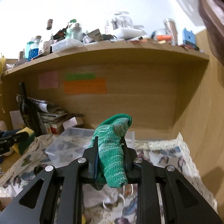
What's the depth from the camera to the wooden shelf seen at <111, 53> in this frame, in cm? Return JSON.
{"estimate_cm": 24.6}
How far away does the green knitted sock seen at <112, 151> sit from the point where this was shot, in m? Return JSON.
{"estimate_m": 0.082}
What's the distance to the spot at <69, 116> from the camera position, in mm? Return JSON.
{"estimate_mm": 436}
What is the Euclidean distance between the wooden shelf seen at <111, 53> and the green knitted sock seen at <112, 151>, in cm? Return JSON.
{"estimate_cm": 24.5}
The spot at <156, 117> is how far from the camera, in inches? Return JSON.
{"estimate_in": 17.8}
